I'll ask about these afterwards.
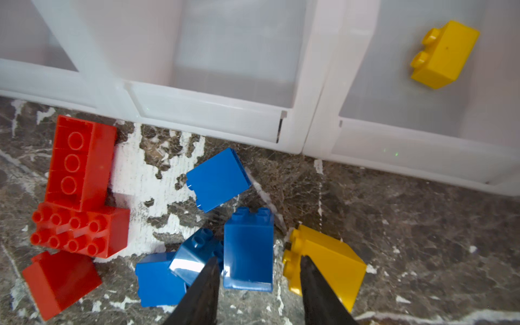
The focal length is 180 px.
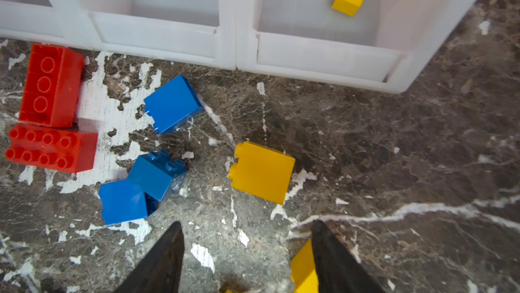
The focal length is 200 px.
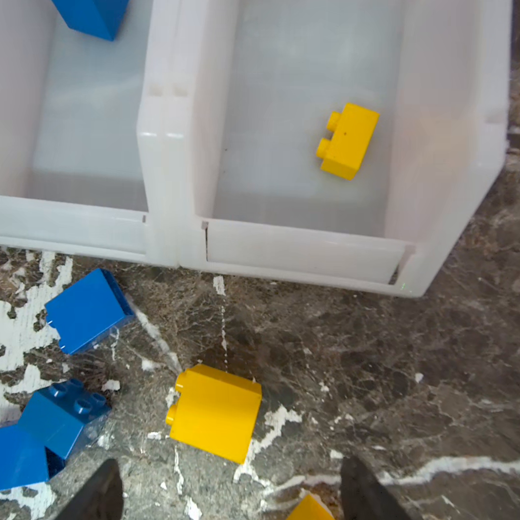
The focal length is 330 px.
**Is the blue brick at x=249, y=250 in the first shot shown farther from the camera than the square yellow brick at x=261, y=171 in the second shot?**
no

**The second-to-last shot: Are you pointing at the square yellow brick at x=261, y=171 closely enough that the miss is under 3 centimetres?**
yes

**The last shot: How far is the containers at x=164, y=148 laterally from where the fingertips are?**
left: 2.3 centimetres

